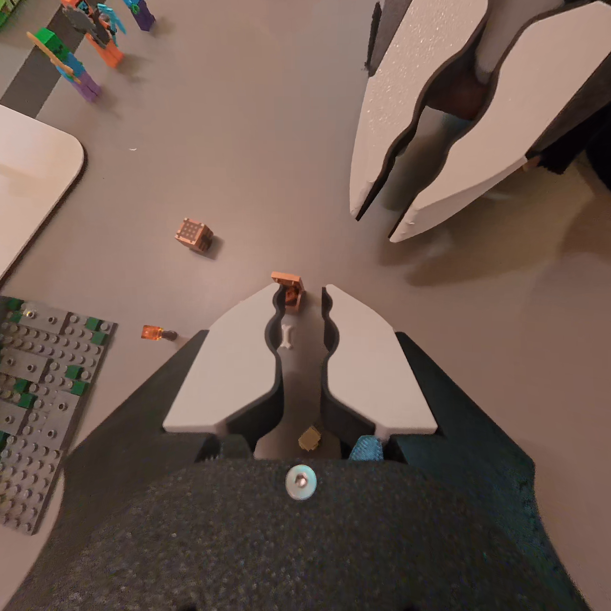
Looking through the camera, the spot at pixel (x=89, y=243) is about 0.192 m away.
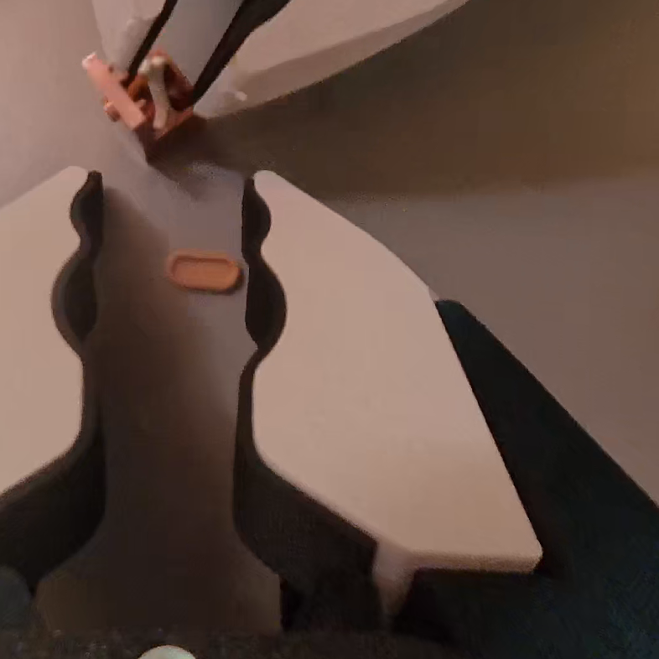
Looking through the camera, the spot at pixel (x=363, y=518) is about 0.071 m away.
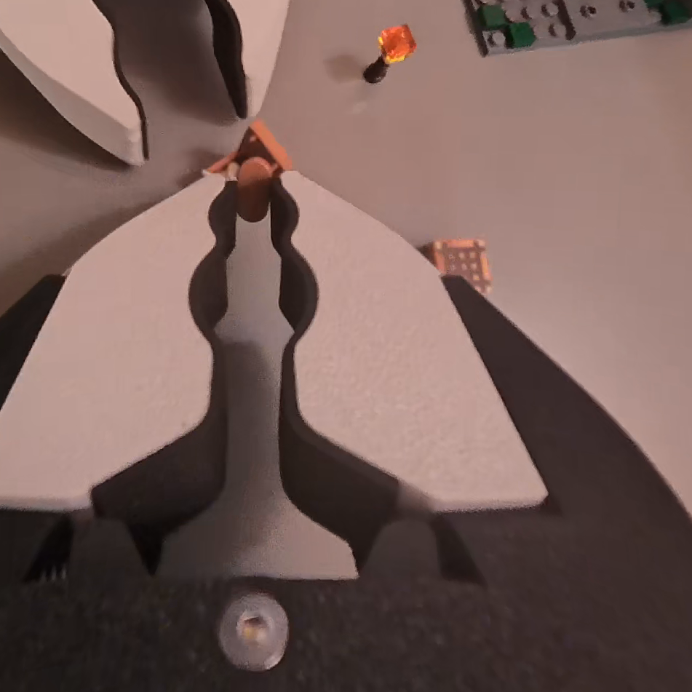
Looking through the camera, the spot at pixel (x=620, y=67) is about 0.212 m away.
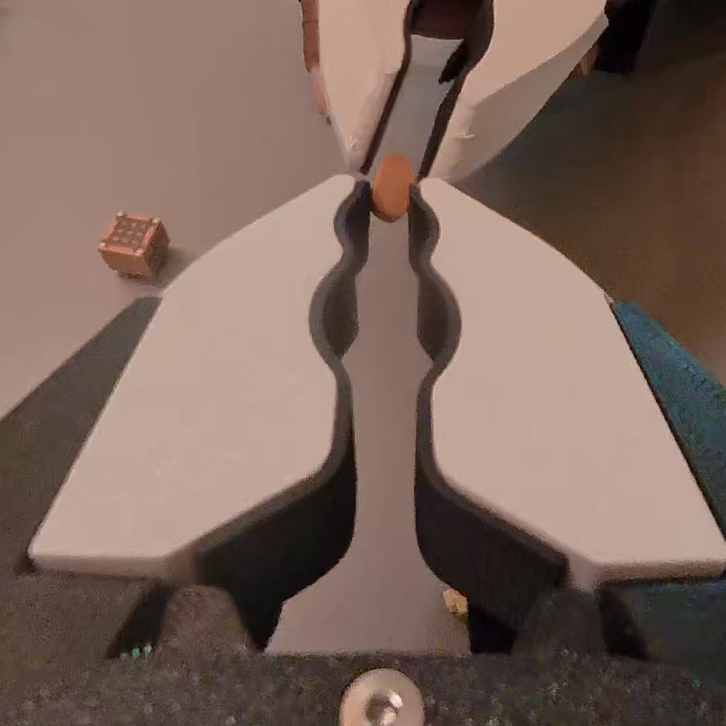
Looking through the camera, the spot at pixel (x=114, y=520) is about 0.071 m away.
